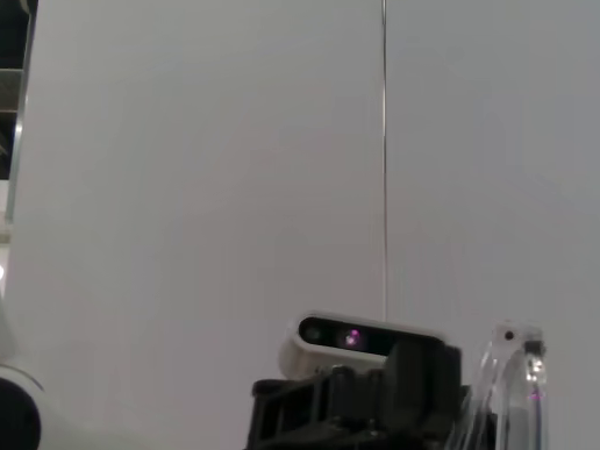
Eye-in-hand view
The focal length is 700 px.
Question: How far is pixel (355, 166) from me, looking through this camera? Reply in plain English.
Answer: Pixel (355, 166) appears at a camera distance of 783 mm.

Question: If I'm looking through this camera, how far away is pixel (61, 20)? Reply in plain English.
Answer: From the viewpoint of this photo, pixel (61, 20) is 835 mm away.

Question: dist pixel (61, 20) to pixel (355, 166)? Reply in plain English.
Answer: The real-world distance between pixel (61, 20) and pixel (355, 166) is approximately 381 mm.

